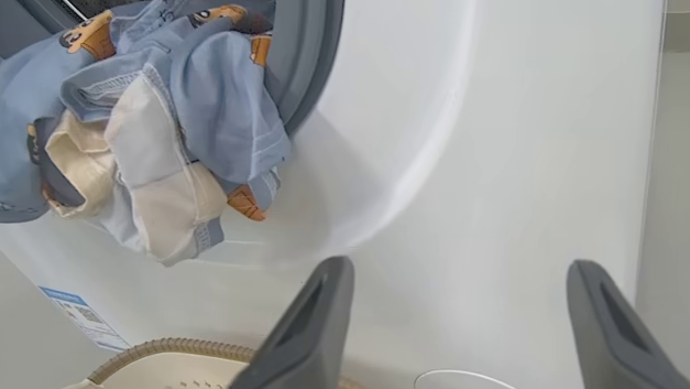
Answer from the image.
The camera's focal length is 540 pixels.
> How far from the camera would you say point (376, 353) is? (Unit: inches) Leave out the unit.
16.0
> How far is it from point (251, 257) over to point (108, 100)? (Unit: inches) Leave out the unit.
5.5
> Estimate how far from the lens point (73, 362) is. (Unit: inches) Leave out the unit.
27.4
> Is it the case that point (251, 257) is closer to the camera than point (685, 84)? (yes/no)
yes
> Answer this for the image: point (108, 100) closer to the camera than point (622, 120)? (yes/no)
no
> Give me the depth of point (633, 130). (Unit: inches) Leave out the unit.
7.6
